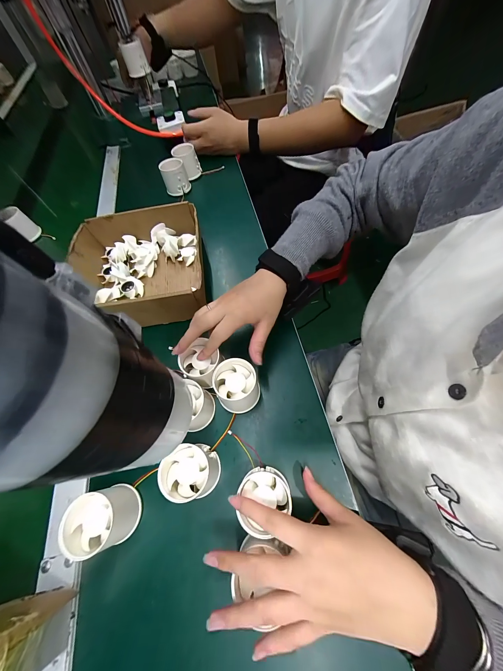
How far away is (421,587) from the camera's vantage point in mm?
167

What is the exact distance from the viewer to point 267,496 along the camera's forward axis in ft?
0.761

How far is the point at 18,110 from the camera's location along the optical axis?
876mm

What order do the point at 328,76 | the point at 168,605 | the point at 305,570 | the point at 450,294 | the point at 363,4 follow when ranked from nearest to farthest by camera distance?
1. the point at 305,570
2. the point at 450,294
3. the point at 168,605
4. the point at 363,4
5. the point at 328,76

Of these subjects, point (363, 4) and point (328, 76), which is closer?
point (363, 4)

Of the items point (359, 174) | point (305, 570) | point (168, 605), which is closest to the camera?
point (305, 570)

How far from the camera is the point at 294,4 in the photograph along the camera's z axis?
532 millimetres

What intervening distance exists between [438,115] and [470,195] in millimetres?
1322

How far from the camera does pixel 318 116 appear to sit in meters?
0.532

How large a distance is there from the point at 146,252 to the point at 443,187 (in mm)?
410

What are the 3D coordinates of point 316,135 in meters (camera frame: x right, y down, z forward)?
(0.151, -0.467, 0.559)

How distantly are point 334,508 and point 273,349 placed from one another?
0.199 metres

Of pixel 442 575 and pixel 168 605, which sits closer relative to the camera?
pixel 442 575

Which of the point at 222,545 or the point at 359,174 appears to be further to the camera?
the point at 359,174

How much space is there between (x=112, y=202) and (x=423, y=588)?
30.35 inches

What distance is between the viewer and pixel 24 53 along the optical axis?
1145 millimetres

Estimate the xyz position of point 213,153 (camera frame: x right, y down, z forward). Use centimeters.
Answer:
(-9.3, -44.9, 59.0)

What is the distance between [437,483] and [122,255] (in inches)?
20.00

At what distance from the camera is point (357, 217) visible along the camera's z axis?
0.326 meters

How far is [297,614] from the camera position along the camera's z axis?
17.4 cm

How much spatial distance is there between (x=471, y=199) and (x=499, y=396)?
0.535 ft

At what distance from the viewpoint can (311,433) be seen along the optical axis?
11.84 inches

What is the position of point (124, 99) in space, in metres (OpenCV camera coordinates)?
(-0.368, -0.682, 0.692)
